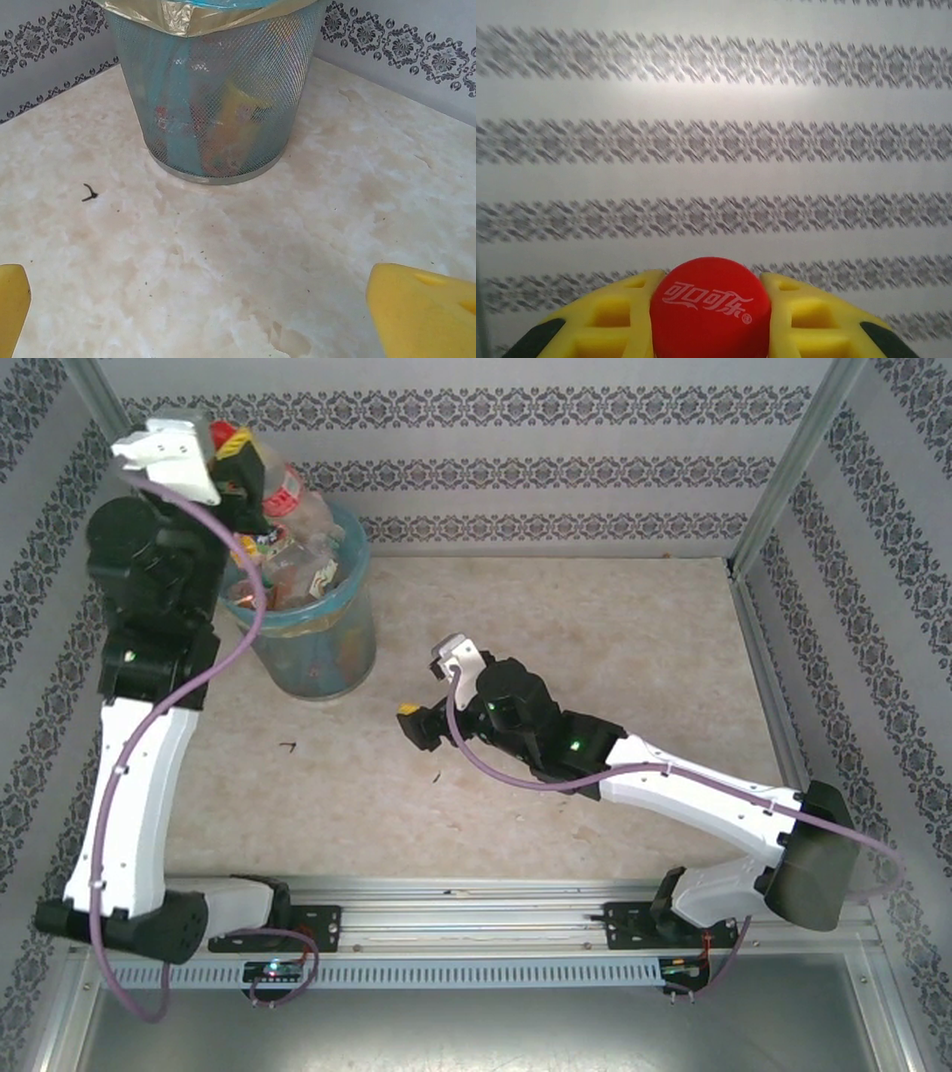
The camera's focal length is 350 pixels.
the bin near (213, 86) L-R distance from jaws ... right by 17 mm
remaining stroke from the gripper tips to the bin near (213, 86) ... 247 mm
